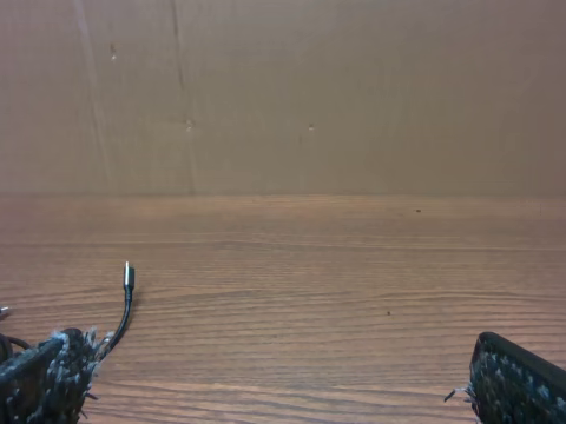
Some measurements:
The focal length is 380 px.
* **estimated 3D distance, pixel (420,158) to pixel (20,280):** 22 inches
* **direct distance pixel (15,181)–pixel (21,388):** 28 inches
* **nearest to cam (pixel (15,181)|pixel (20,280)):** pixel (20,280)
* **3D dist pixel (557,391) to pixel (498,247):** 18 inches
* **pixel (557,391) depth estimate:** 3 inches
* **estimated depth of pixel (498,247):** 19 inches
